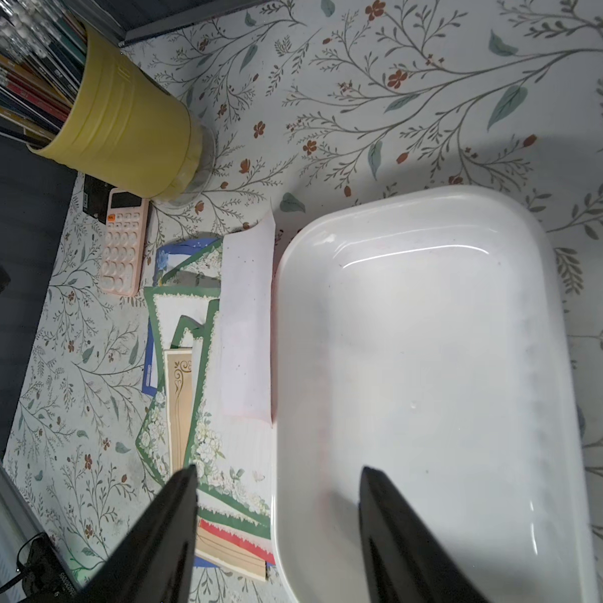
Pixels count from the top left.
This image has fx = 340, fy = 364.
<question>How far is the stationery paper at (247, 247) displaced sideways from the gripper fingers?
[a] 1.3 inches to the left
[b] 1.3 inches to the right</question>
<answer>[a] 1.3 inches to the left</answer>
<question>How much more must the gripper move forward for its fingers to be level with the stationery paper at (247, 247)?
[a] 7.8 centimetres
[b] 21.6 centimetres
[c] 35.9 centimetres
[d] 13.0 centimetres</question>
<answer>[b] 21.6 centimetres</answer>
